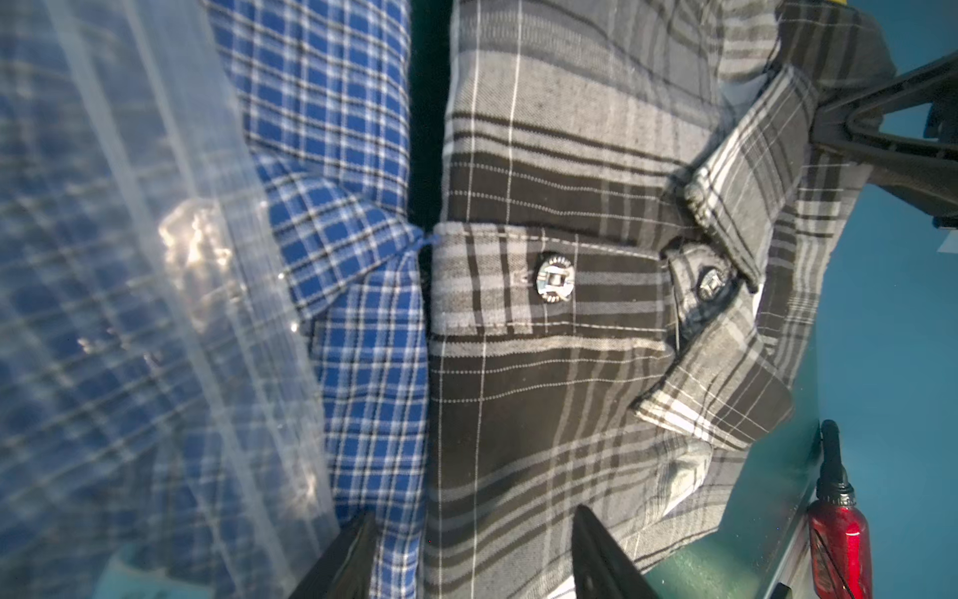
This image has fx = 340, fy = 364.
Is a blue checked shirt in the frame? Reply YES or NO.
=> YES
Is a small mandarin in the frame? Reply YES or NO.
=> NO
